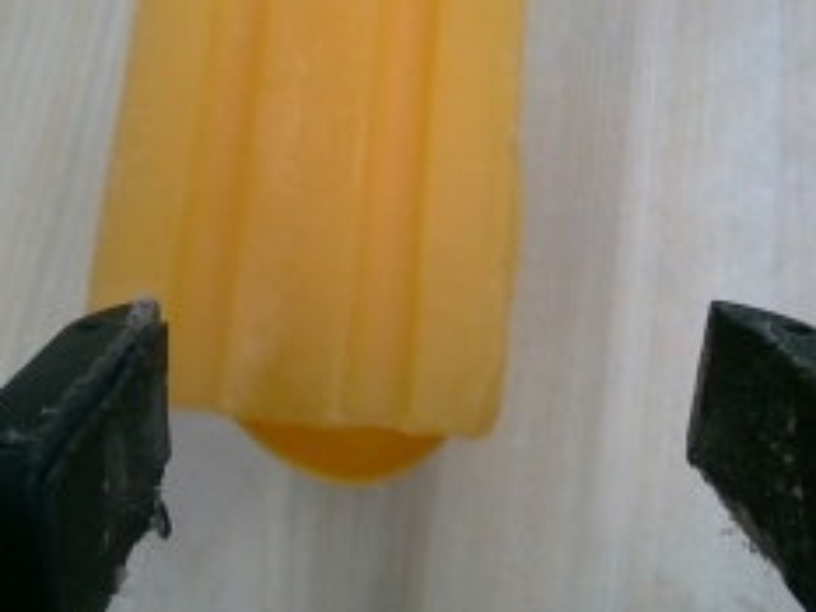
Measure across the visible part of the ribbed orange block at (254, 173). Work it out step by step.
Actual span ≈ 6.9 cm
Endpoints: (114, 169), (516, 182)
Apparent span = sqrt((516 - 114)^2 + (182 - 169)^2) = 402 px
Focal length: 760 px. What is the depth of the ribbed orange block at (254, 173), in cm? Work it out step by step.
Distance from the camera = focal length * actual span / apparent span = 760 * 6.9 / 402 = 13.0 cm
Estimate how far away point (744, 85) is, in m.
0.212
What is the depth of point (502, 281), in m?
0.123
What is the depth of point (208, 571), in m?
0.201
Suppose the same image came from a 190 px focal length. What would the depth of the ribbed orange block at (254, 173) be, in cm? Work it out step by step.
Distance from the camera = focal length * actual span / apparent span = 190 * 6.9 / 402 = 3.3 cm
